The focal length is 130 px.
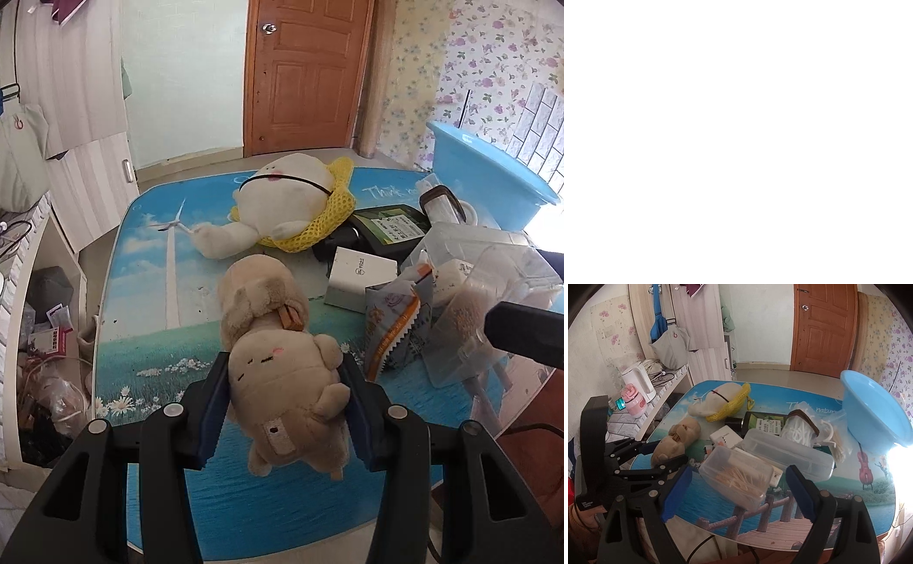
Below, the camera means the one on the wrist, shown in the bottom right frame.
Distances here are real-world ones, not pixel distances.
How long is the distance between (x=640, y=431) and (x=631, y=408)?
11.8 cm

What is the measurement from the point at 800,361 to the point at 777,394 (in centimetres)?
148.7

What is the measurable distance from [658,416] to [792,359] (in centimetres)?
158.6

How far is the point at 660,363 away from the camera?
2.630ft

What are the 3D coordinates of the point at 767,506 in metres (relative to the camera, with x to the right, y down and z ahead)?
(0.038, 0.102, 0.153)

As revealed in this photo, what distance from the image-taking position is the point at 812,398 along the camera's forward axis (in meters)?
0.298

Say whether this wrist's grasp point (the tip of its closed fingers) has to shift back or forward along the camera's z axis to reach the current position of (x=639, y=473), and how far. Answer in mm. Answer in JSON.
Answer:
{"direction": "back", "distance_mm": 19}

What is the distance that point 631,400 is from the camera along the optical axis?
1.391 ft

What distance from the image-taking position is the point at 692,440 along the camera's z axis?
207mm

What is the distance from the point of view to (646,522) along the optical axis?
0.137 feet

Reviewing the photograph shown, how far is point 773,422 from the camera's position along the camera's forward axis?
222mm

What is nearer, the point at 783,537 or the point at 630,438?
the point at 783,537

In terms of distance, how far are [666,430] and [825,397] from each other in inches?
16.17

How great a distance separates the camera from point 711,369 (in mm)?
1003

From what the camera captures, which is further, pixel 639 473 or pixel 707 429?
pixel 707 429

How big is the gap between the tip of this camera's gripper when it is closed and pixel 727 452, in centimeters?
1.9

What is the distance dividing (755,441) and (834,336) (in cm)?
181.5

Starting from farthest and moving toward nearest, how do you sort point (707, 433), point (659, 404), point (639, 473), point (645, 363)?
1. point (645, 363)
2. point (659, 404)
3. point (707, 433)
4. point (639, 473)

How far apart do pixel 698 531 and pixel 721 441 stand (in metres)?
0.139

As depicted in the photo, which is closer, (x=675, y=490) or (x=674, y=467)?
(x=675, y=490)

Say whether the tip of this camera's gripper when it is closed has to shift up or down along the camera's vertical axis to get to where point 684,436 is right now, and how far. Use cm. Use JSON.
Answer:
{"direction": "up", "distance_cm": 2.6}

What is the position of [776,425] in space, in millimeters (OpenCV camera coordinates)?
(63, -6, 215)

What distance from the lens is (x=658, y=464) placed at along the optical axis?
146mm

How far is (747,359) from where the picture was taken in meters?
1.487

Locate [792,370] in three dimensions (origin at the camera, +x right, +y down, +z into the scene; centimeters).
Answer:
(70.4, -77.3, 150.8)

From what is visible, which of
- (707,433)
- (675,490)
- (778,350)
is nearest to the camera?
(675,490)

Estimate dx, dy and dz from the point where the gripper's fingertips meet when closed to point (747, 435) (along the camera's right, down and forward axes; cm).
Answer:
(0.9, -2.9, 2.9)
